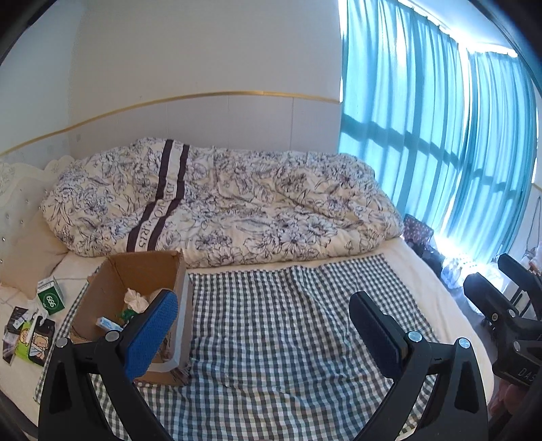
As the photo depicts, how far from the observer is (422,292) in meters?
0.487

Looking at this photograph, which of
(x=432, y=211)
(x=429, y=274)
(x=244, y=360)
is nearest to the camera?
(x=244, y=360)

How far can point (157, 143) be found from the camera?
0.825 meters

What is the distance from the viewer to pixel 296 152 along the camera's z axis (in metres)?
0.947

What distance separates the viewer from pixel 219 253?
60.8cm

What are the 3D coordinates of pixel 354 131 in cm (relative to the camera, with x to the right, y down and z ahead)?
(64.8, -71.1, 124.2)

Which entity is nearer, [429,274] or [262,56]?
[429,274]

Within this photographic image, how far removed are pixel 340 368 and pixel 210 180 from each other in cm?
86.7

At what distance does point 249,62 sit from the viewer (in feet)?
3.055

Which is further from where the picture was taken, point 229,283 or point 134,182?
point 134,182

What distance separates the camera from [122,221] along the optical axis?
0.660 meters

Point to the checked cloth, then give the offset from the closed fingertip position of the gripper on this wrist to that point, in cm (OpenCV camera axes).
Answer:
(288, 322), offset (6.1, 17.9, 33.1)

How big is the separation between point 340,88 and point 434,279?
1197 millimetres

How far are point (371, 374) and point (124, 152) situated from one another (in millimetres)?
1223

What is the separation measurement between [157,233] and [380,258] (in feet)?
2.509

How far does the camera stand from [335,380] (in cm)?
32.0

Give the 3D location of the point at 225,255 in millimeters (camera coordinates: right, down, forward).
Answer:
(-111, 66, 609)

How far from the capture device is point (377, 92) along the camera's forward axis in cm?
107.8
